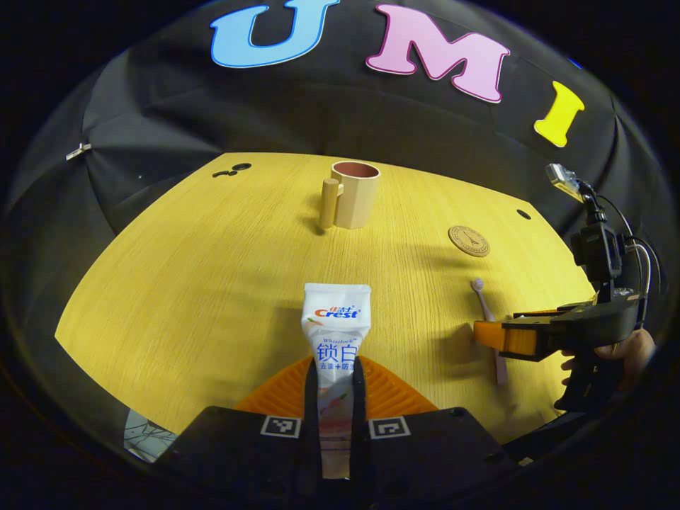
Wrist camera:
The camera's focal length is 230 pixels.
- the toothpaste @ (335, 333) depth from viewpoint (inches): 5.0
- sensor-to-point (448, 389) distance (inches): 7.0
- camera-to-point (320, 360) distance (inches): 4.6
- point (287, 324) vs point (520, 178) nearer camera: point (287, 324)
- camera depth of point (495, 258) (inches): 13.5
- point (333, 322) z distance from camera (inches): 5.2
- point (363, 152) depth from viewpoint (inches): 22.3
